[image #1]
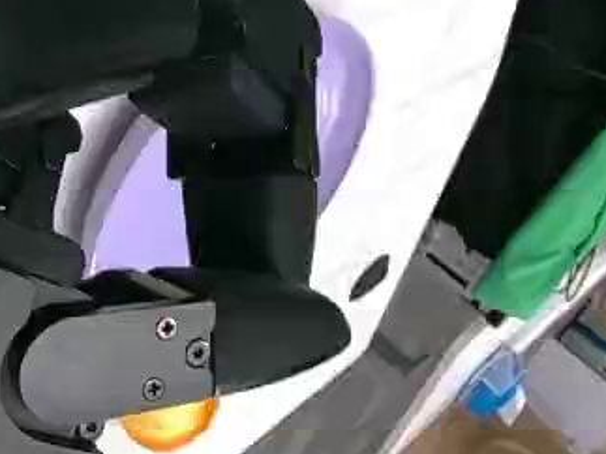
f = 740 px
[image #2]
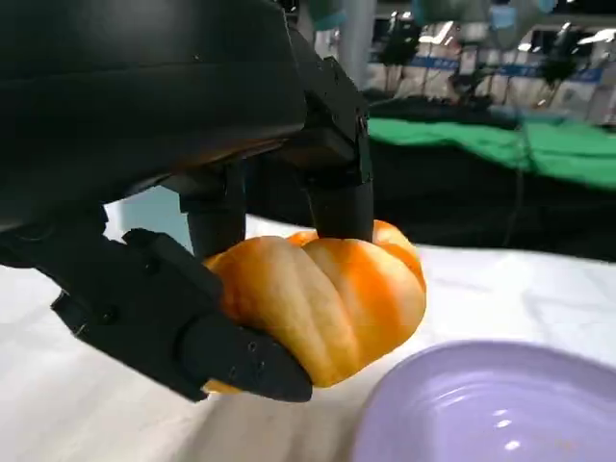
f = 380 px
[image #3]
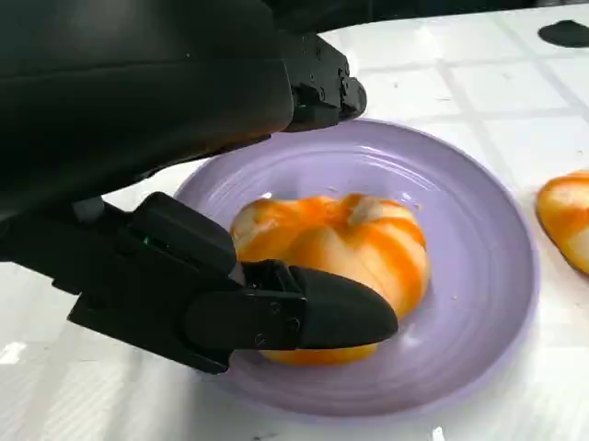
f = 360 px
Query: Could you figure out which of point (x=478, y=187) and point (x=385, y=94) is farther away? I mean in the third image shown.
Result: point (x=385, y=94)
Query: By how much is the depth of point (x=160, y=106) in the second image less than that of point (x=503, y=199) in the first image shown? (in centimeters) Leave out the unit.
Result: 83
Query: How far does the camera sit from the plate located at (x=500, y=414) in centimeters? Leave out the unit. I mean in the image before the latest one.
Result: 20
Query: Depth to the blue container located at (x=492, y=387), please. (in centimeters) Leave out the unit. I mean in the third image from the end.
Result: 125
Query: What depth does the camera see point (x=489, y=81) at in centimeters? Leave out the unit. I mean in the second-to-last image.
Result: 98
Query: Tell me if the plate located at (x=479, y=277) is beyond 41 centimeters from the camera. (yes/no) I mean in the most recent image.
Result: no
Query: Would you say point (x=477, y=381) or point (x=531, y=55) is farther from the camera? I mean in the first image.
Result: point (x=477, y=381)
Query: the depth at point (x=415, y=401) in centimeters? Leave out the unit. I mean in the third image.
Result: 15
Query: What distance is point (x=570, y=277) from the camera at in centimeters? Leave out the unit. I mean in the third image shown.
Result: 19
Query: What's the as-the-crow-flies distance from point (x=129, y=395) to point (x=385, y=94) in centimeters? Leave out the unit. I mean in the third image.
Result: 30
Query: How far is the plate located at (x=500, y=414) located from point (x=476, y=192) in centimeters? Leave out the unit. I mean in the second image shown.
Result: 46
